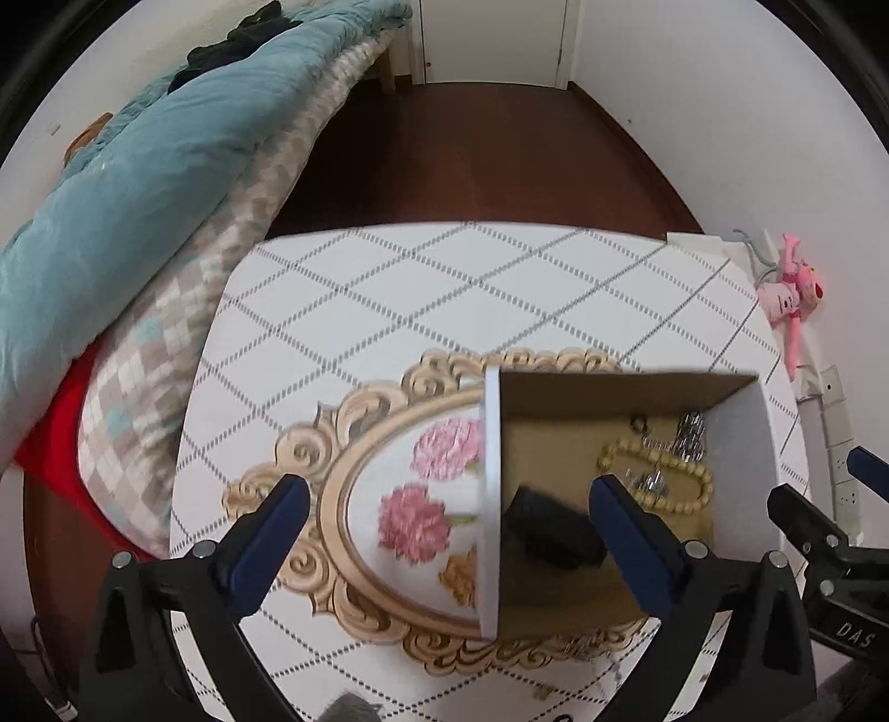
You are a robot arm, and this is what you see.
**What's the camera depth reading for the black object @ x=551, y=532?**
13.7 cm.

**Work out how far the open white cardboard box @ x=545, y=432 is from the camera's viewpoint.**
20.9 cm.

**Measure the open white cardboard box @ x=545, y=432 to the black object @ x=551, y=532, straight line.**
8.2 cm.

